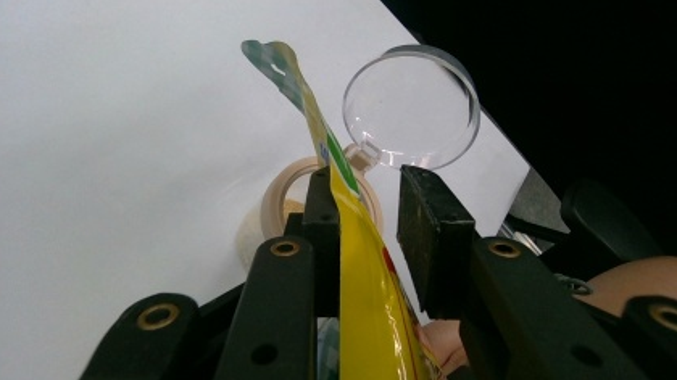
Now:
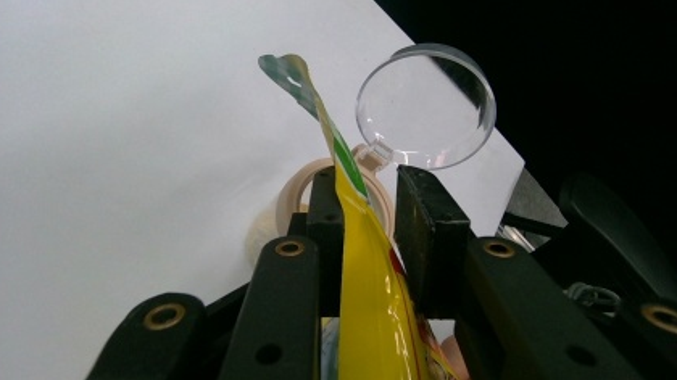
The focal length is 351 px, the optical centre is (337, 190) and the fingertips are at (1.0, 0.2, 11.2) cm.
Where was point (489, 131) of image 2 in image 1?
[474, 133]
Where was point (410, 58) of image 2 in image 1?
[396, 58]
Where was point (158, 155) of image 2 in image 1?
[155, 149]
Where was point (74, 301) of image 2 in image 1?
[70, 296]
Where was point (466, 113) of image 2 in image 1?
[455, 114]
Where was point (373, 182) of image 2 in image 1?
[360, 182]
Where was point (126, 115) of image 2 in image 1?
[125, 109]
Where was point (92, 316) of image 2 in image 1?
[87, 312]
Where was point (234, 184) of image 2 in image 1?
[227, 180]
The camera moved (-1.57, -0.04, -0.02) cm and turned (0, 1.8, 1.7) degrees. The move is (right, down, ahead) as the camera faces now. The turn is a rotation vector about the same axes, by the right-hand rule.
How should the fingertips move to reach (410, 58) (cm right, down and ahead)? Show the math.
In image 1: (396, 58)
Lens distortion: small
Without the rotation = (396, 58) rotated by (0, -1.8, -1.7) degrees = (381, 57)
Shift in x = 381 - 410 = -29 px
Pixels from centre = 381 - 337 = 44 px
Depth = (focal length * move right - pixels from centre * move ahead) / shift = (351 * (-1.57) - 44 * (-0.02)) / (-29) = (-551.07 - (-0.88)) / (-29) = -550.19 / (-29) = 19.0 cm
Right of the camera = (x - centre x) * depth / focal length = (410 - 337) * 19.0 / 351 = 4.0 cm
Down from the camera = (y - centre y) * depth / focal length = (58 - 190) * 19.0 / 351 = -7.1 cm
From the fingertips = (right, down, depth) - fingertips = (4.0, -7.1, 19.0) - (1.0, 0.2, 11.2) = (3.0, -7.3, 7.8) cm
Between the fingers? no
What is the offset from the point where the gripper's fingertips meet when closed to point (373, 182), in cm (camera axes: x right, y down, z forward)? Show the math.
In image 1: (360, 182)
Lens distortion: small
Without the rotation = (360, 182) rotated by (0, -1.8, -1.7) degrees = (349, 181)
Shift in x = 349 - 373 = -24 px
Pixels from centre = 349 - 337 = 12 px
Depth = (focal length * move right - pixels from centre * move ahead) / shift = (351 * (-1.57) - 12 * (-0.02)) / (-24) = (-551.07 - (-0.24)) / (-24) = -550.83 / (-24) = 23.0 cm
Right of the camera = (x - centre x) * depth / focal length = (373 - 337) * 23.0 / 351 = 2.4 cm
Down from the camera = (y - centre y) * depth / focal length = (182 - 190) * 23.0 / 351 = -0.5 cm
From the fingertips = (right, down, depth) - fingertips = (2.4, -0.5, 23.0) - (1.0, 0.2, 11.2) = (1.4, -0.7, 11.8) cm
Between the fingers? no
